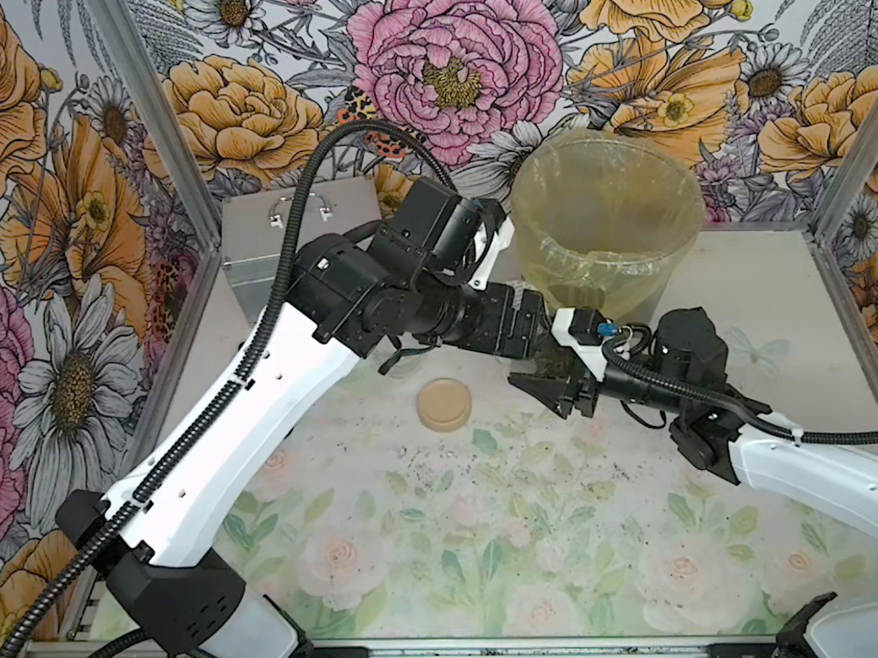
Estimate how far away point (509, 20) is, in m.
0.961
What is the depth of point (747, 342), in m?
1.067
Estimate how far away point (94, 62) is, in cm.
91.3
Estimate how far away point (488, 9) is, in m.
0.951
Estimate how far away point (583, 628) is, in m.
0.796
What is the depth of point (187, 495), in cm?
40.9
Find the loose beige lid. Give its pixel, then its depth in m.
(443, 404), 0.996 m
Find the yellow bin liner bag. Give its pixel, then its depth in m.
(604, 217), 1.023 m
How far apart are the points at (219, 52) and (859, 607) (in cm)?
108.5
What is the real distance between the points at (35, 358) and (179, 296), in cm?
39.6
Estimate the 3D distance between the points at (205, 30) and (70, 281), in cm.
41.7
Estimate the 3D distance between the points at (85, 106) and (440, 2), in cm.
51.8
